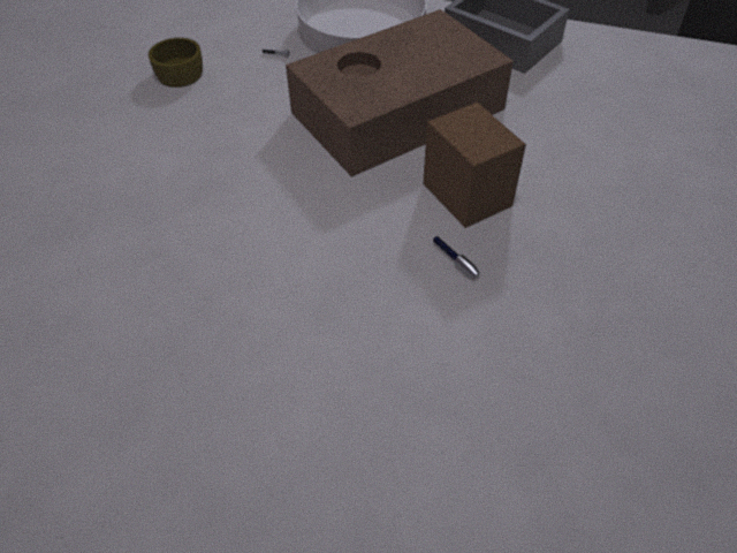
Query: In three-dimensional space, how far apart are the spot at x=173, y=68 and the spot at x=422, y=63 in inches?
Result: 10.2 inches
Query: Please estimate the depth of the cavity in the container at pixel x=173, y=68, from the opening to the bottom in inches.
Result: 0.8 inches
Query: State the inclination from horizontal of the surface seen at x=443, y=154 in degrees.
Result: 90°
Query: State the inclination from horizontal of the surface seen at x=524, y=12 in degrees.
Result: 90°
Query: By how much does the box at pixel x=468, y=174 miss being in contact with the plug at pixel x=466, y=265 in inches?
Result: 1.1 inches
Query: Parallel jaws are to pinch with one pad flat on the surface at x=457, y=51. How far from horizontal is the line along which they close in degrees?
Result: 90°
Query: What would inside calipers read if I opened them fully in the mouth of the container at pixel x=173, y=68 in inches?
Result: 1.9 inches
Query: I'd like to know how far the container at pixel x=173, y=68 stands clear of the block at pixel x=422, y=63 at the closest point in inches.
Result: 4.6 inches
